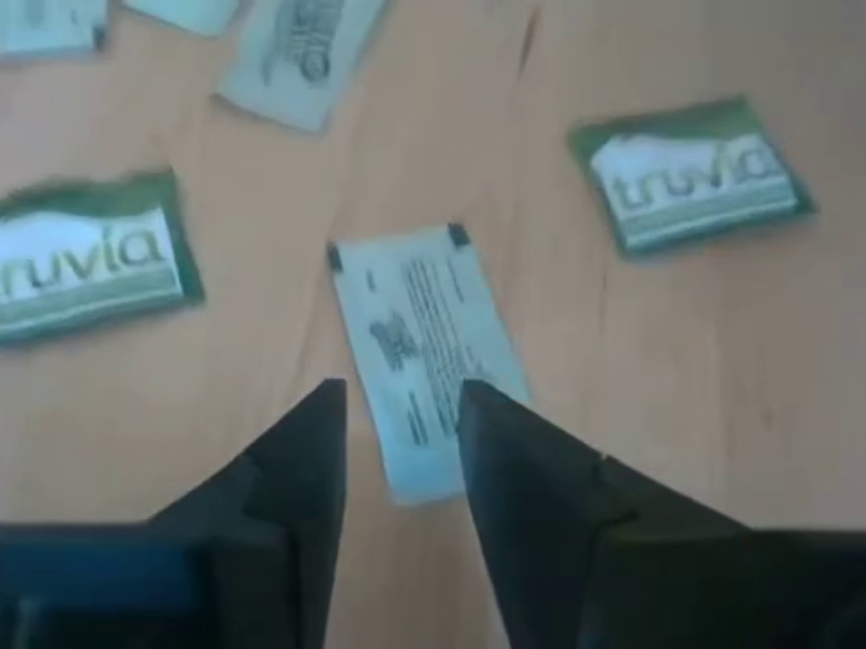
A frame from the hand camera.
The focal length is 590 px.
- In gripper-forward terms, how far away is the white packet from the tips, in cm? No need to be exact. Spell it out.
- two centimetres
